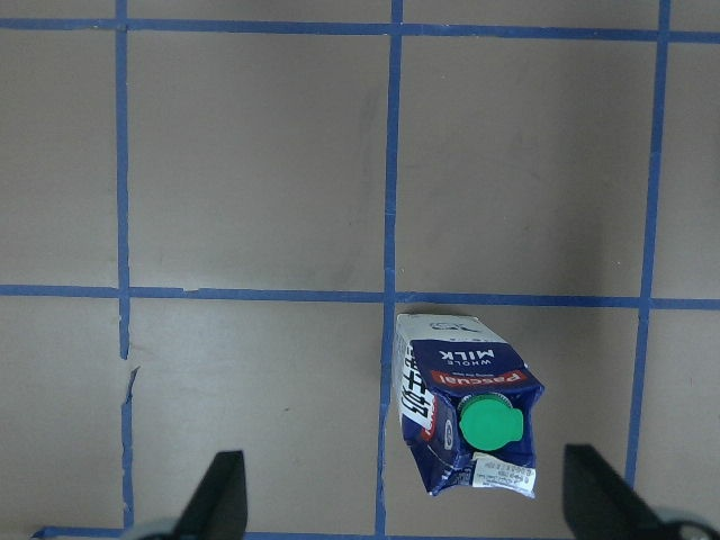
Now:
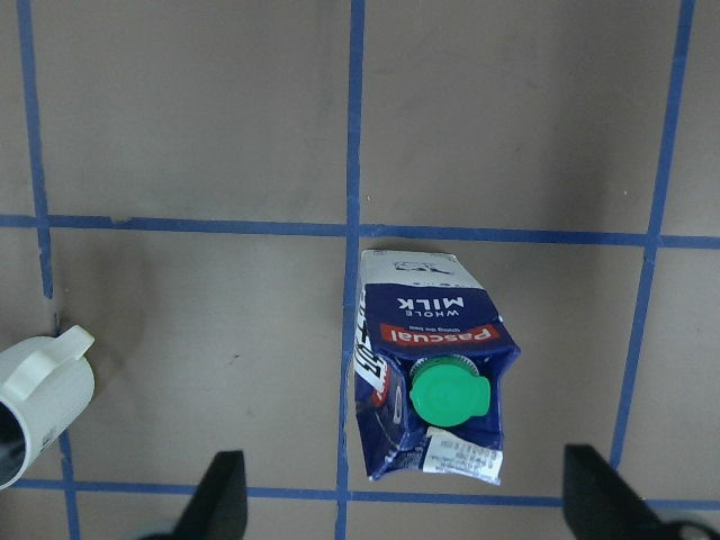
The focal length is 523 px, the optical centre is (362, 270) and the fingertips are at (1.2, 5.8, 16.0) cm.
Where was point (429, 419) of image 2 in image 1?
[476, 444]
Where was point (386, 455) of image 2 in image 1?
[442, 474]
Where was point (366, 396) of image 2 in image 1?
[414, 434]
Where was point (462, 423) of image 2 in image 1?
[502, 447]
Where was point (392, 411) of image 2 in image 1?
[442, 441]
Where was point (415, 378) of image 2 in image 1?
[463, 411]
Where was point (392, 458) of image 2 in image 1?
[447, 476]
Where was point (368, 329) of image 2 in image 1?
[418, 375]
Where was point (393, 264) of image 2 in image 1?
[429, 325]
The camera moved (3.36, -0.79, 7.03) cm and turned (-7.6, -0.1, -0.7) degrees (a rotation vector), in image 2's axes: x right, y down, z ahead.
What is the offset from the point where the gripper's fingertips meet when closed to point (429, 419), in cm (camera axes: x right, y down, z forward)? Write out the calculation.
Same point in image 1: (476, 444)
Lens distortion: small
Corrected for the turn = (476, 444) rotated by (7.6, 0.1, 0.7) degrees = (471, 371)
Shift in y = 371 - 419 = -48 px
Pixels from centre = 371 - 270 = 101 px
Depth = (focal length · move down - pixels from centre · move ahead) / shift = (523 · (-0.79) - 101 · 7.03) / (-48) = (-413.17 - 710.03) / (-48) = -1123.2 / (-48) = 23.4 cm
Right of the camera = (x - centre x) · depth / focal length = (429 - 362) · 23.4 / 523 = 3.0 cm
Down from the camera = (y - centre y) · depth / focal length = (419 - 270) · 23.4 / 523 = 6.7 cm
From the fingertips = (right, down, depth) - fingertips = (3.0, 6.7, 23.4) - (1.2, 5.8, 16.0) = (1.8, 0.9, 7.4) cm
Between the fingers? no
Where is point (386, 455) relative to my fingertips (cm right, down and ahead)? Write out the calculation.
Same point in image 1: (442, 474)
Lens distortion: small
Corrected for the turn = (442, 474) rotated by (7.6, 0.1, 0.7) degrees = (438, 399)
Shift in y = 399 - 455 = -56 px
Pixels from centre = 399 - 270 = 129 px
Depth = (focal length · move down - pixels from centre · move ahead) / shift = (523 · (-0.79) - 129 · 7.03) / (-56) = (-413.17 - 906.87) / (-56) = -1320.04 / (-56) = 23.6 cm
Right of the camera = (x - centre x) · depth / focal length = (386 - 362) · 23.6 / 523 = 1.1 cm
Down from the camera = (y - centre y) · depth / focal length = (455 - 270) · 23.6 / 523 = 8.3 cm
From the fingertips = (right, down, depth) - fingertips = (1.1, 8.3, 23.6) - (1.2, 5.8, 16.0) = (-0.1, 2.5, 7.6) cm
Between the fingers? no
